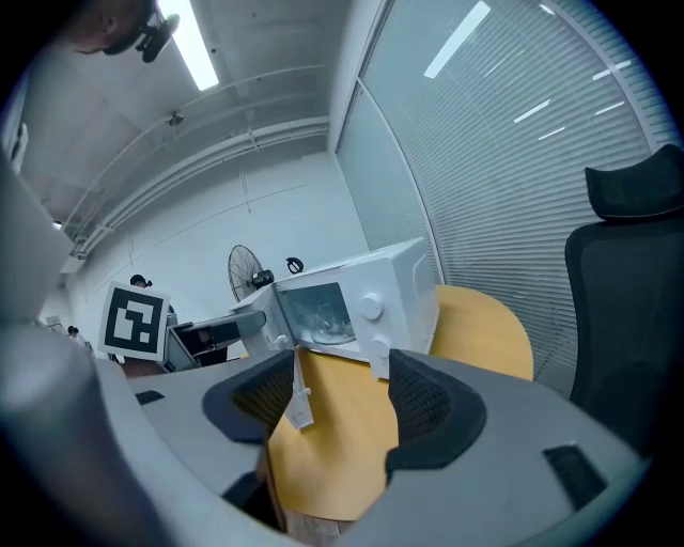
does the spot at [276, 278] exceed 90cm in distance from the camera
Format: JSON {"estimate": true}
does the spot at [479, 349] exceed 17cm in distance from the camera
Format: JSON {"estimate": true}
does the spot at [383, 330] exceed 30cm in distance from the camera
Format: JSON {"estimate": false}
